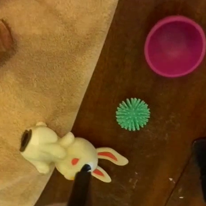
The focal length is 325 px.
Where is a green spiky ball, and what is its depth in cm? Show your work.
Pixel: (133, 114)
Endpoints: (115, 114), (150, 114)
Size in pixels = 150 - 115 = 35 px
Physical size ≈ 4.0 cm
Depth = focal length × physical size / size in pixels = 325 × 4.0 / 35 = 37.1 cm
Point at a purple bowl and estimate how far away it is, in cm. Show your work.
Pixel: (176, 45)
Endpoints: (175, 15), (175, 77)
Size in pixels = 77 - 15 = 62 px
Physical size ≈ 6.0 cm
Depth = focal length × physical size / size in pixels = 325 × 6.0 / 62 = 31.5 cm
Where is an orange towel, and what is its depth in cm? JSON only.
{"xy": [45, 78], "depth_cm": 37.2}
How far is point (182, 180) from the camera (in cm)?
46.3
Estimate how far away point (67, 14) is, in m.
0.328
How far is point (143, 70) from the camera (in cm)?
36.8
